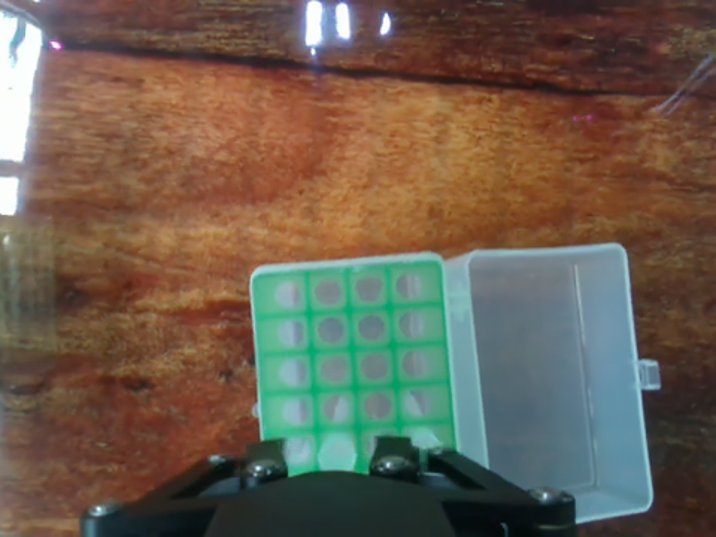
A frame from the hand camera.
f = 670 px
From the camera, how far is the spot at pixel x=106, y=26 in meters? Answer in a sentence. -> The depth is 0.430 m.
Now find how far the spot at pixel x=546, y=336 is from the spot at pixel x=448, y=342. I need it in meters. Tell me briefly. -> 0.152 m or so.
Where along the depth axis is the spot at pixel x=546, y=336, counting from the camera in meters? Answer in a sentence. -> The spot at pixel x=546, y=336 sits about 0.421 m away.
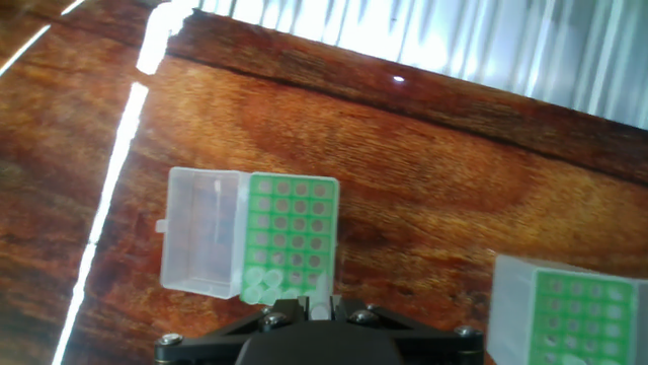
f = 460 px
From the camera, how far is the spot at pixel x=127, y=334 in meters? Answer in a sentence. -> The depth is 0.570 m.
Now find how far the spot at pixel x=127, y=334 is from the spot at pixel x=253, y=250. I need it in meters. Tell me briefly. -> 0.258 m or so.
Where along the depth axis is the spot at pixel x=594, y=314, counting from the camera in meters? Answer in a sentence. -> The spot at pixel x=594, y=314 sits about 0.421 m away.
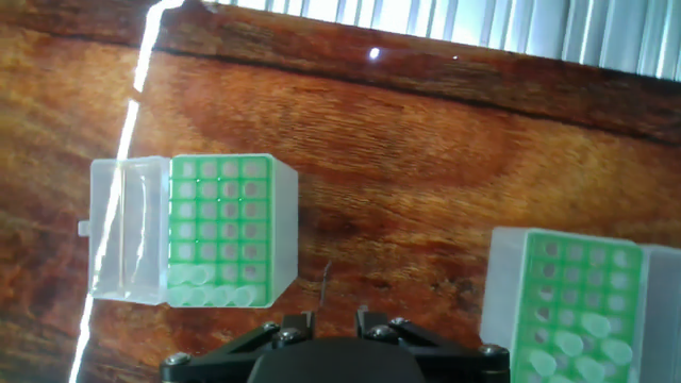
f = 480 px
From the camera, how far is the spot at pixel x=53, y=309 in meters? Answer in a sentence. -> The depth is 0.521 m.
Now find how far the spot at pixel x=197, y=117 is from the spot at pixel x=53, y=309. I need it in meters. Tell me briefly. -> 0.258 m or so.
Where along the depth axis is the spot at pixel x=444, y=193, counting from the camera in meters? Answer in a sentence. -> The spot at pixel x=444, y=193 sits about 0.496 m away.
